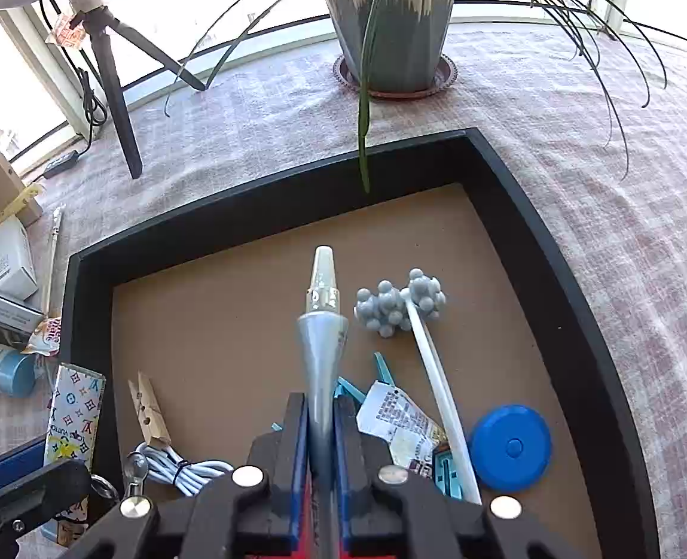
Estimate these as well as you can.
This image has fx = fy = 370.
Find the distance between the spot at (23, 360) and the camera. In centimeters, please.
21.6 cm
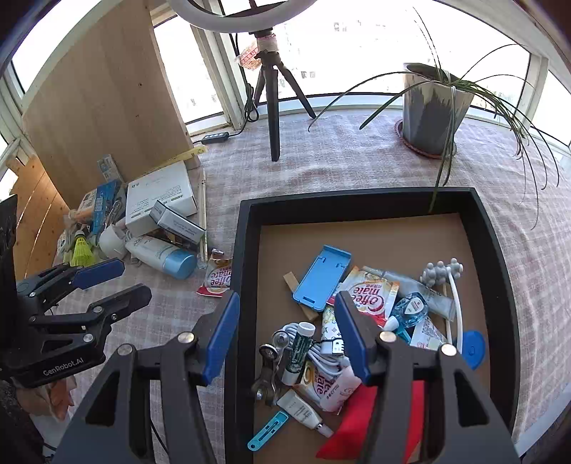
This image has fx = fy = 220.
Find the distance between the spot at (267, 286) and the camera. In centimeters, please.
24.9 cm
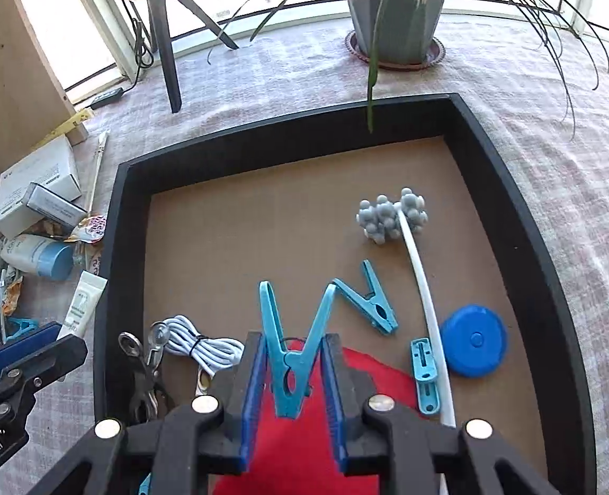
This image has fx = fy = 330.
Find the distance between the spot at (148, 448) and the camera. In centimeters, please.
5.8 cm
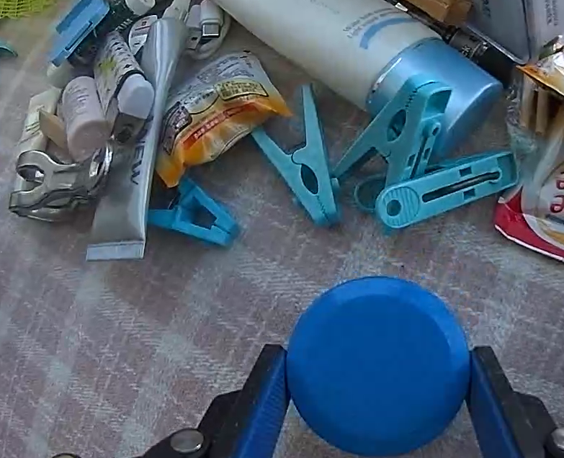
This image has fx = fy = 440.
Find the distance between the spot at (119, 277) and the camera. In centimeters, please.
16.9 cm
